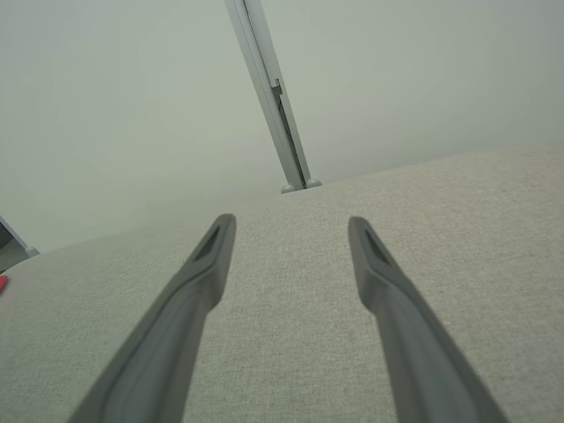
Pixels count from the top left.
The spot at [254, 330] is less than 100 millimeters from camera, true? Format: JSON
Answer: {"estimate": false}
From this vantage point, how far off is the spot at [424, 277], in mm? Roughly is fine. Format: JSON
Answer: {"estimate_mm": 235}
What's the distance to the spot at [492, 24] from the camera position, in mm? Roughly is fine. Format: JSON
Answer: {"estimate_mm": 514}
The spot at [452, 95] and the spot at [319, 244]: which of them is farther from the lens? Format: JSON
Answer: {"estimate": "spot at [452, 95]"}
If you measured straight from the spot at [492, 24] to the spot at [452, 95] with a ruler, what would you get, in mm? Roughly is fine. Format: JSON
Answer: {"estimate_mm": 140}
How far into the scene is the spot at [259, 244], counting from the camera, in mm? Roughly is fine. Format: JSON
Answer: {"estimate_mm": 344}
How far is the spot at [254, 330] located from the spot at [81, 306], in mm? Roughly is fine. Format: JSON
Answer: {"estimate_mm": 245}
